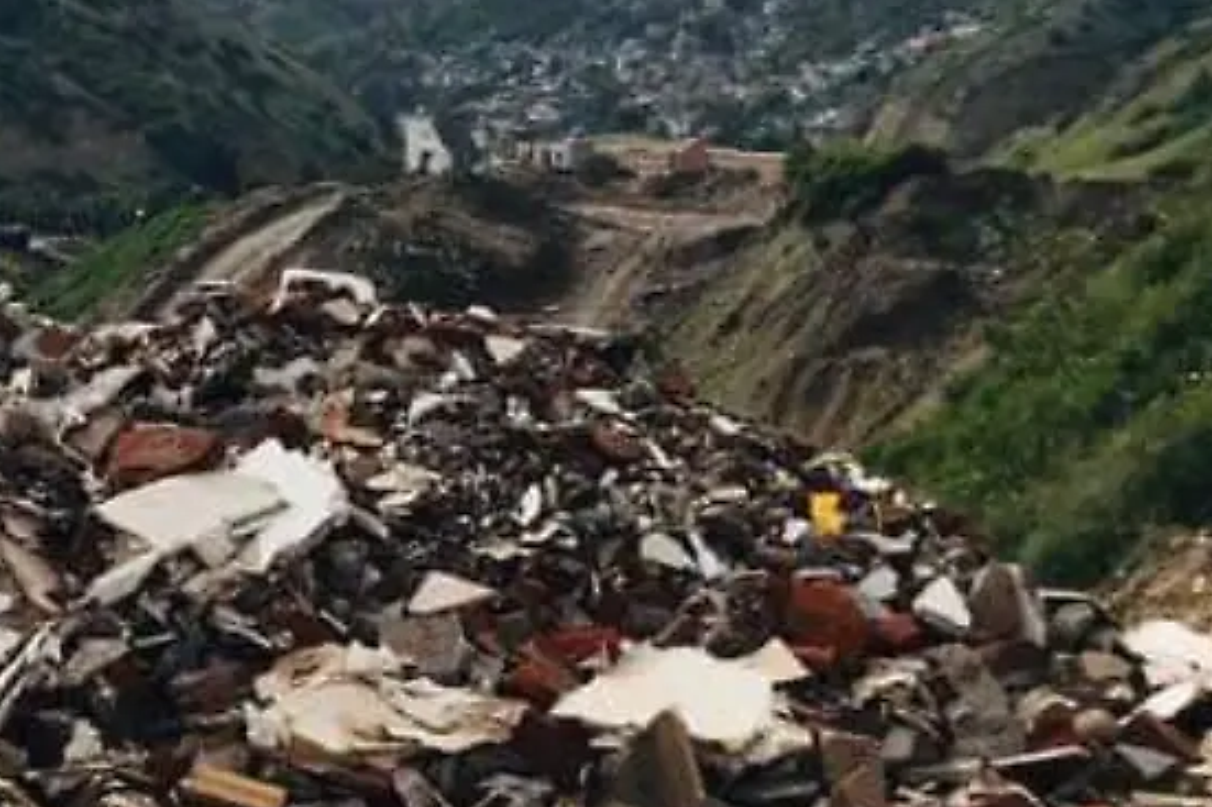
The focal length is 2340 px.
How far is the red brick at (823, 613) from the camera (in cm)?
623.8
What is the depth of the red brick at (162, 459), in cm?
649.6
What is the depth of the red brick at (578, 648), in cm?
583.6
